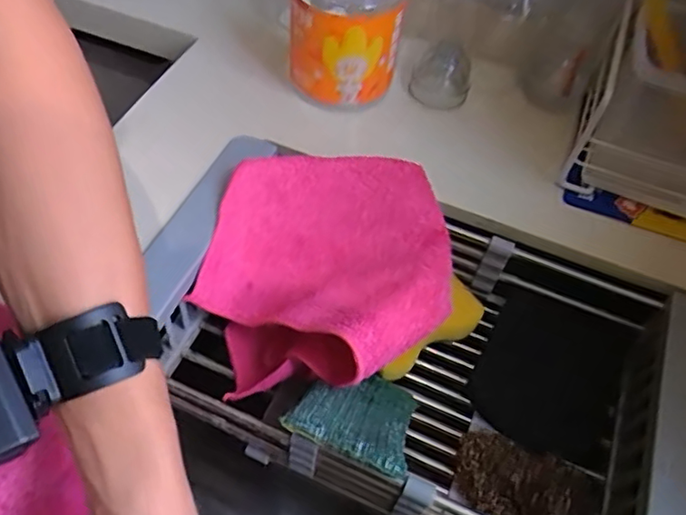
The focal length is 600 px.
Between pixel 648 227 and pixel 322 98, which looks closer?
pixel 648 227

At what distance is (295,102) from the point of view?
1.850ft

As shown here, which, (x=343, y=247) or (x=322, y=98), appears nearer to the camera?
(x=343, y=247)

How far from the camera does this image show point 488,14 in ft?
1.885

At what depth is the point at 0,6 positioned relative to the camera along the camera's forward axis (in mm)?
253

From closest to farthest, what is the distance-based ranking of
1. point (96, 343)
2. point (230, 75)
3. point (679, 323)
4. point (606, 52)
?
point (96, 343) < point (679, 323) < point (606, 52) < point (230, 75)

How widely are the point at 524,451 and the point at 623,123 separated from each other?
0.819ft

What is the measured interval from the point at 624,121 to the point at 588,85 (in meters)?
0.156

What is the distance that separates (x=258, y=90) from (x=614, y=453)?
1.435 ft

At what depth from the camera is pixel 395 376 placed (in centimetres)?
47.3

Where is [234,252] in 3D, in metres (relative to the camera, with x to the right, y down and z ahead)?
(-0.087, -0.004, 0.477)

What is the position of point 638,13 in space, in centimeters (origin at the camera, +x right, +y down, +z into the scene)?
(23.6, -19.6, 49.3)

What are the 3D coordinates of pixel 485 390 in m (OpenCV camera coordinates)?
(0.114, 0.106, 0.483)

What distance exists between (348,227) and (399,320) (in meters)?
0.100

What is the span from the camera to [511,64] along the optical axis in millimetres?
598

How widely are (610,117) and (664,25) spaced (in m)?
0.120

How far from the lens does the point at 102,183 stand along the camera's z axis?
286 millimetres

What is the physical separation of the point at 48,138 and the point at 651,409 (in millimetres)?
436

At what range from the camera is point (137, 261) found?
29.3cm

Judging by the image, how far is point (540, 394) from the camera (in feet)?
1.601

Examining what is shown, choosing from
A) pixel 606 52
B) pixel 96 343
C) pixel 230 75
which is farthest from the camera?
pixel 230 75

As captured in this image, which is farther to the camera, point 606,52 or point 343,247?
point 606,52

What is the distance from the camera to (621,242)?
495 mm
